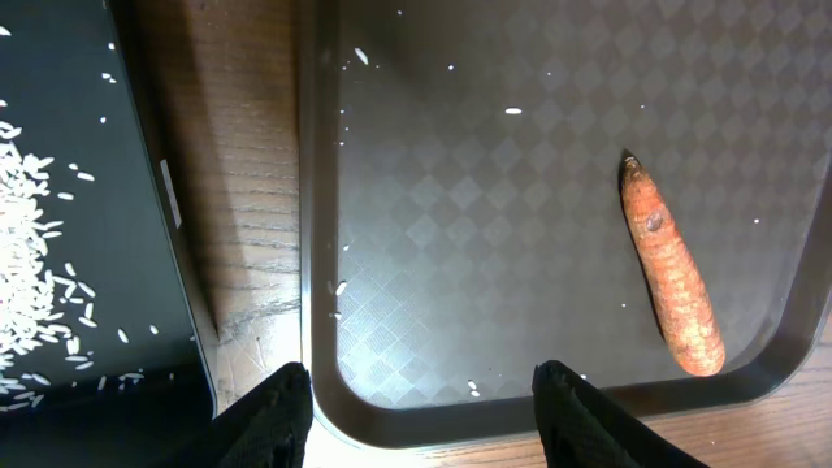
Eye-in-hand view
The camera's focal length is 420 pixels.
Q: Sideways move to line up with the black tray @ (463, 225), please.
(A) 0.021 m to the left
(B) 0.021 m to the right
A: (B) 0.021 m to the right
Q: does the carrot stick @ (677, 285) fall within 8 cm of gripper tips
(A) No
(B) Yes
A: (A) No
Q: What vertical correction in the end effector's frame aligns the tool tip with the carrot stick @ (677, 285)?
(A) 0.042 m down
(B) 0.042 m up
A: (A) 0.042 m down
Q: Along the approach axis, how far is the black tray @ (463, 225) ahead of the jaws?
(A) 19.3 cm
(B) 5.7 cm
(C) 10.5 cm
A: (C) 10.5 cm
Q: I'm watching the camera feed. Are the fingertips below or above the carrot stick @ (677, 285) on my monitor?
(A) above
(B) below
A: (B) below
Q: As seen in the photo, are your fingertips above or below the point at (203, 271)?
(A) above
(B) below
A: (B) below
